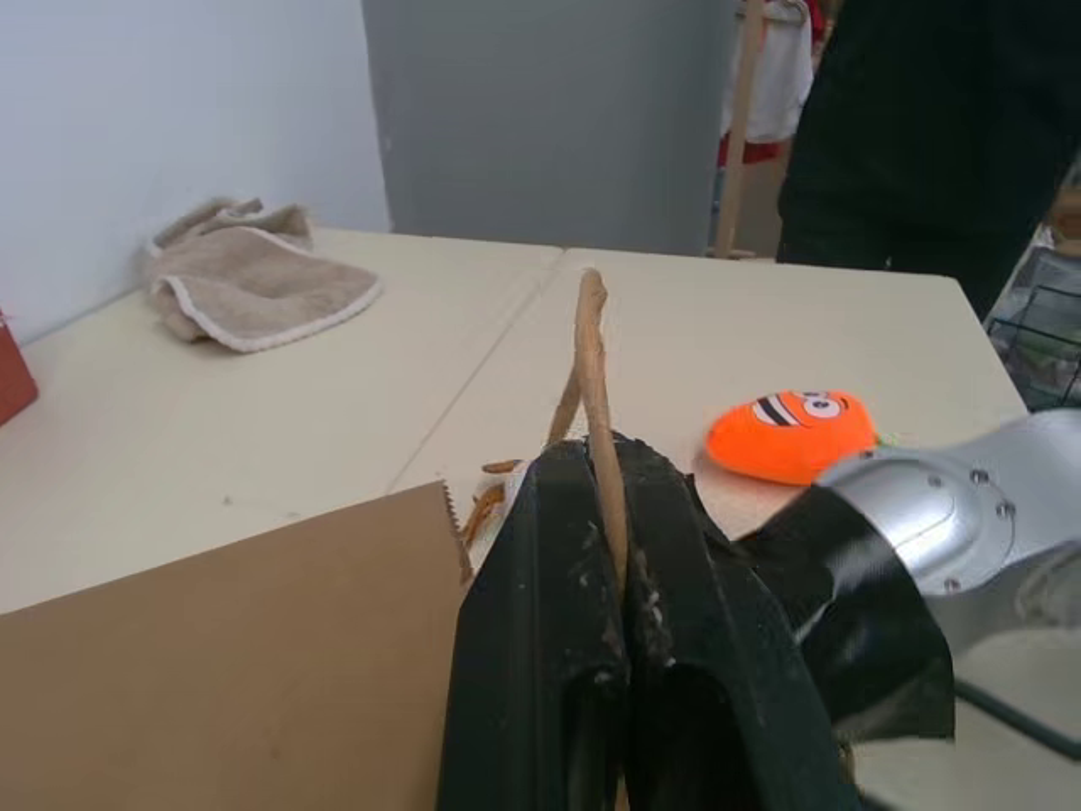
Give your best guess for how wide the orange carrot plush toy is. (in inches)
Somewhere near 2.0 inches.
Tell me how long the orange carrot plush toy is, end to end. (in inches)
It measures roughly 3.4 inches.
